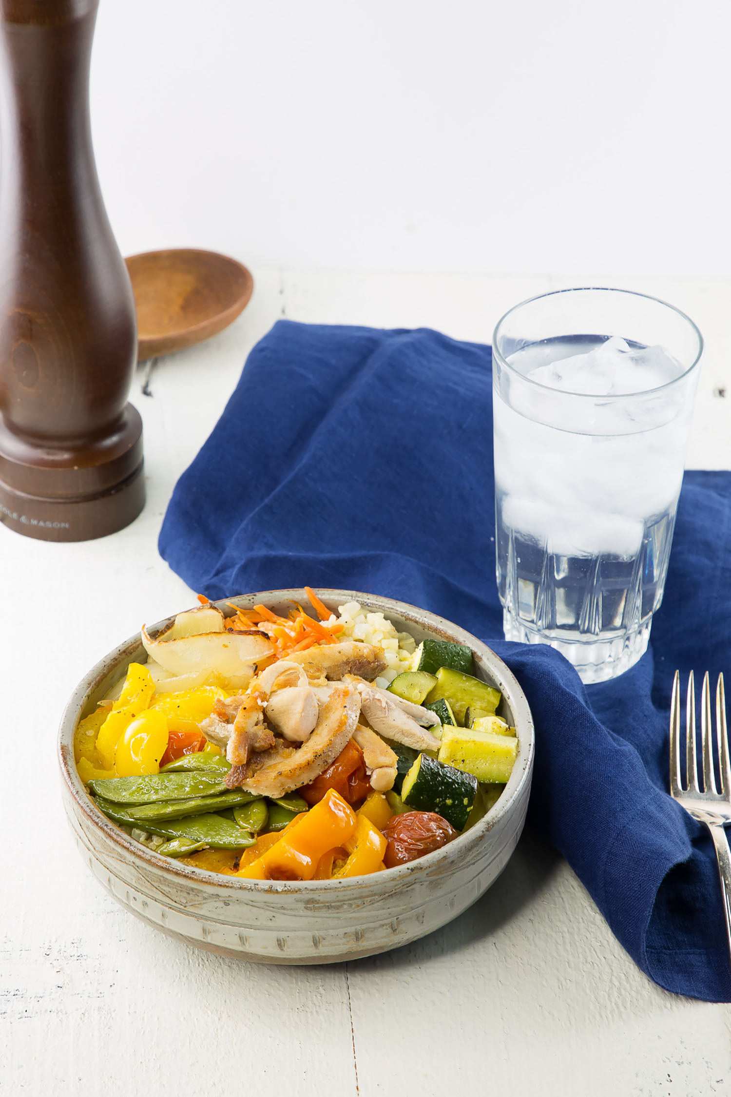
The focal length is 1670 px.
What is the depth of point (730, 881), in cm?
64.6
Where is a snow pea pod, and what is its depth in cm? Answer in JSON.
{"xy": [187, 827], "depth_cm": 61.7}
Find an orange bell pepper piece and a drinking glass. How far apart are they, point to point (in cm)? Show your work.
Orange bell pepper piece: at (305, 841), depth ≈ 60.0 cm
Drinking glass: at (588, 469), depth ≈ 72.0 cm
Difference in the image plane ≈ 18.3 cm
Depth difference = 72.0 − 60.0 = 12.0 cm
Total distance = √(difference in the image plane² + depth difference²) = √(18.3² + 12.0²) = 21.9 cm
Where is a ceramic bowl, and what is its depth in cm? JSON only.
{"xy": [303, 903], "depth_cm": 57.5}
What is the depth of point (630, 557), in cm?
74.7
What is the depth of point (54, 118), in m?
0.779
